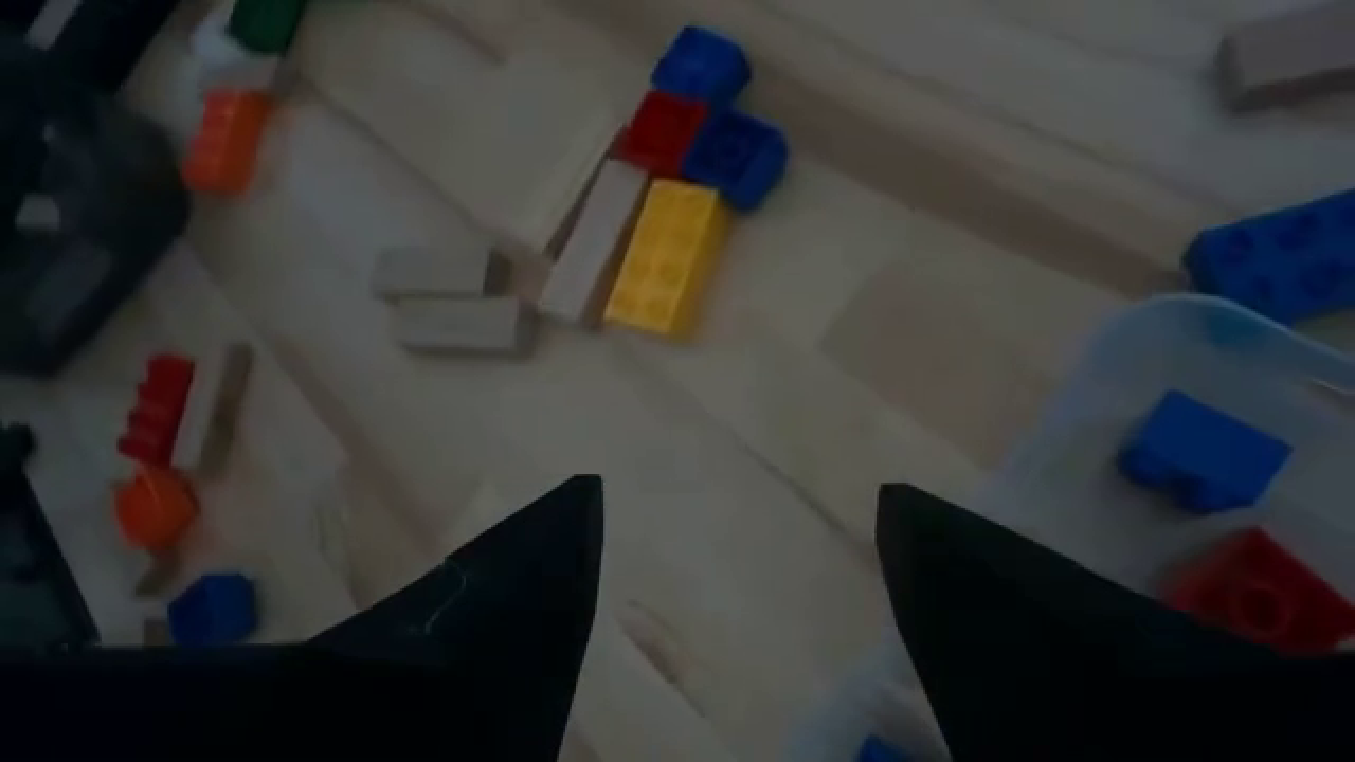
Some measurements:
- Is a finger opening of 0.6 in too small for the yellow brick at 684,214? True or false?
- true
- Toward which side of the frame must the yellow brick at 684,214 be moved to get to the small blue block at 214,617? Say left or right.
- left
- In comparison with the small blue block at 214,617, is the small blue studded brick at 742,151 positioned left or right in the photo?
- right
